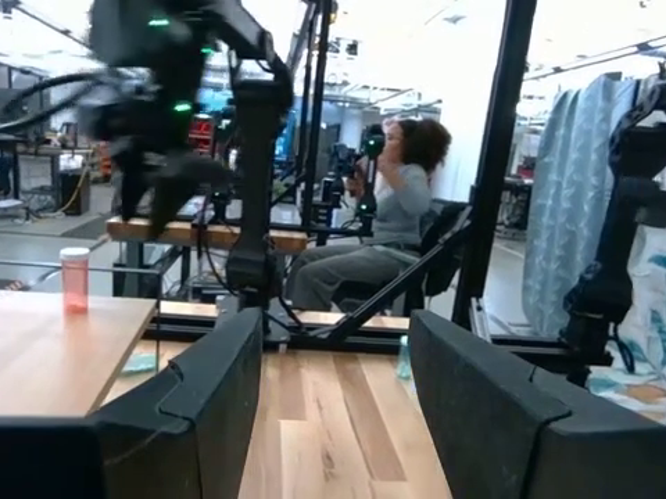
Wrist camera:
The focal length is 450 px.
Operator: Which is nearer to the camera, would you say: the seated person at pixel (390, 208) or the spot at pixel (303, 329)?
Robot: spot at pixel (303, 329)
